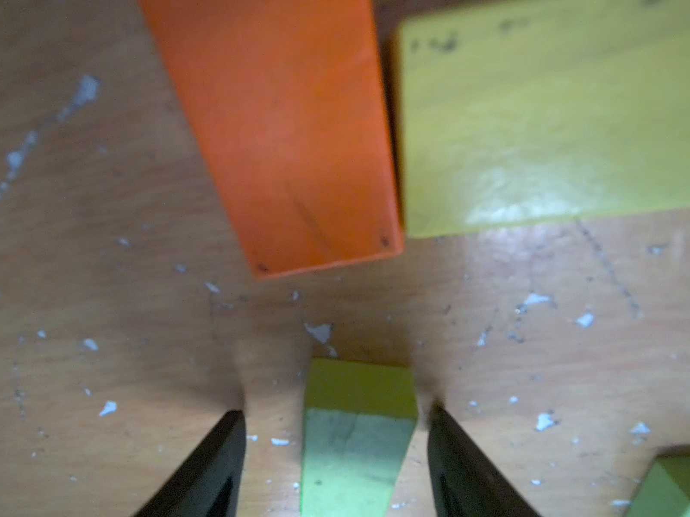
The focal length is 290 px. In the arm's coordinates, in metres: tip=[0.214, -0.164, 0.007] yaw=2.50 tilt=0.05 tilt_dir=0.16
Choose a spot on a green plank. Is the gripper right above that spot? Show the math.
Green plank: at (354, 452)
Going straight down, the gripper lands at: (330, 425)
Gap right in the picture ≈ 0.007 m
Gap up in the picture ≈ 0.011 m, ignoring height (the point only appears below the landing spot because of the viewpoint)
Picture right, in the arm's axes = (cos(yaw), sin(yaw)) = (cos(2.50), sin(2.50)) = (-0.801, 0.598)
Picture up, in the arm's axes = (-sin(yaw), cos(yaw)) = (-0.598, -0.801)
Move = gap right × picture right + gap up × picture up = 0.007 × (-0.801, 0.598) + 0.011 × (-0.598, -0.801) = (-0.012, -0.005) m
Target = tip + move = (0.214, -0.164) + (-0.012, -0.005) = (0.202, -0.169) m
Length of the move = √((-0.012)² + (-0.005)²) = 0.013 m
Lined up (within 0.02 m)? 0.013 < 0.02, so yes
